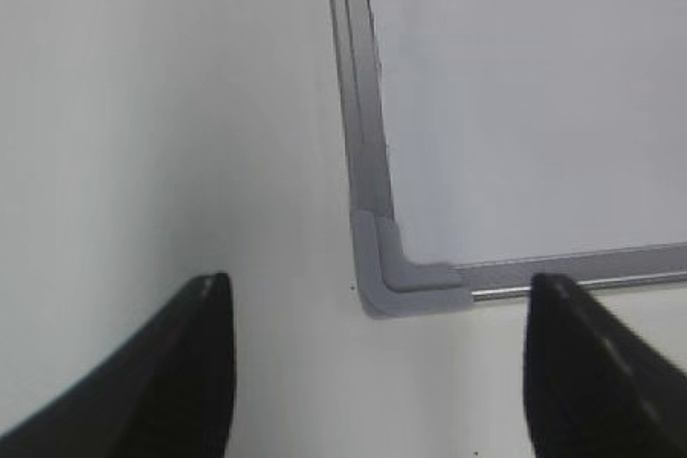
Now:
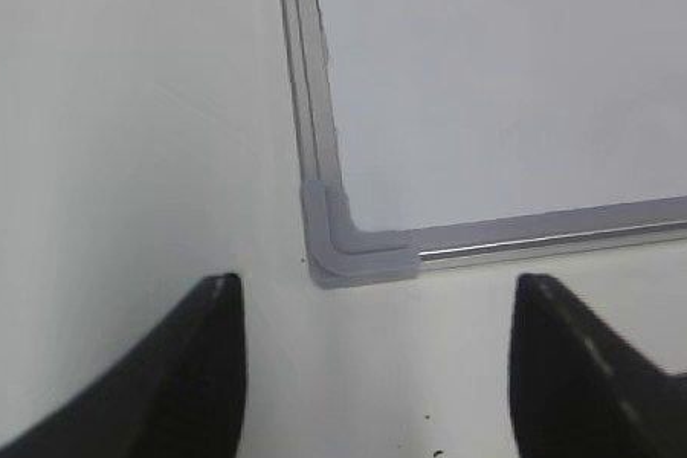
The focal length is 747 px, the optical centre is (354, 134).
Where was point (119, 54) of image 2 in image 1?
[167, 61]
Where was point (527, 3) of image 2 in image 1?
[598, 5]
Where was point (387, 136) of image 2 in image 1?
[440, 158]
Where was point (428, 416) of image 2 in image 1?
[476, 452]
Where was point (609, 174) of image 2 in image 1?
[677, 205]
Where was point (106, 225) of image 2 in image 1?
[157, 248]
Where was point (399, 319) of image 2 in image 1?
[448, 354]
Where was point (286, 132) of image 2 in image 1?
[336, 150]
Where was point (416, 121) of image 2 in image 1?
[471, 141]
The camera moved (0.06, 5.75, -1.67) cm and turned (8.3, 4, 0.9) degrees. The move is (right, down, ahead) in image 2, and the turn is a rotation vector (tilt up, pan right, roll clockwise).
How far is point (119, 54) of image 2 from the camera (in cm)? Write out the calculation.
Match in image 1: (167, 61)
Lens distortion: small
Without the rotation = (167, 61) rotated by (-8.3, -4, -0.9) degrees = (111, 173)
Shift in y = 173 - 54 = 119 px
Pixels from centre = 173 - 134 = 39 px
Depth = (focal length × move down - pixels from centre × move ahead) / shift = (747 × 5.75 - 39 × (-1.67)) / 119 = (4295.25 - (-65.13)) / 119 = 4360.38 / 119 = 36.6 cm
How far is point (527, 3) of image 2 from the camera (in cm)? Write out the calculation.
Match in image 1: (598, 5)
Lens distortion: small
Without the rotation = (598, 5) rotated by (-8.3, -4, -0.9) degrees = (537, 113)
Shift in y = 113 - 3 = 110 px
Pixels from centre = 113 - 134 = -21 px
Depth = (focal length × move down - pixels from centre × move ahead) / shift = (747 × 5.75 - (-21) × (-1.67)) / 110 = (4295.25 - 35.07) / 110 = 4260.18 / 110 = 38.7 cm
